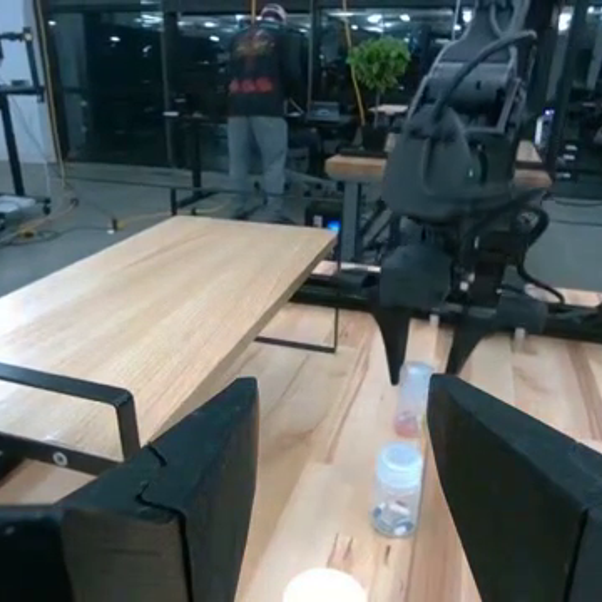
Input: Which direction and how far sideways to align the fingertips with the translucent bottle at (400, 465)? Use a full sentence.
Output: The arm's lateral step to align the jaws with the translucent bottle at (400, 465) is 6.2 centimetres right.
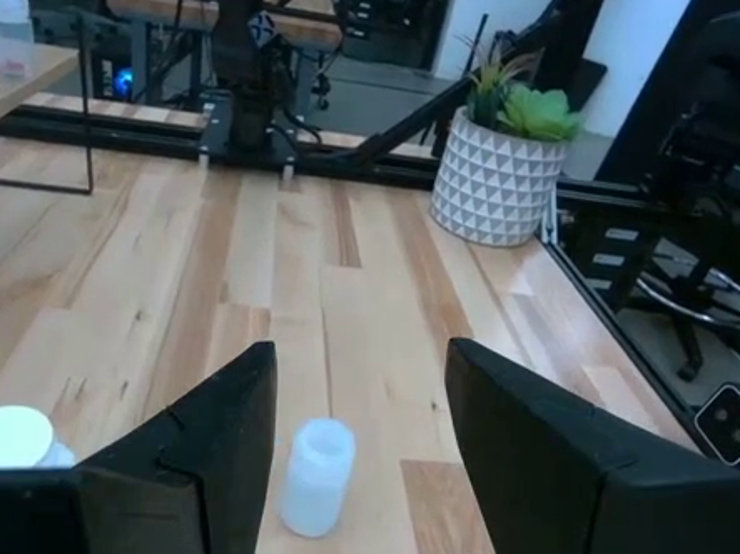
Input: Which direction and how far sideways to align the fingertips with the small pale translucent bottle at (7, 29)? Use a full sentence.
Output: The arm's lateral step to align the jaws with the small pale translucent bottle at (7, 29) is 22.9 centimetres left.
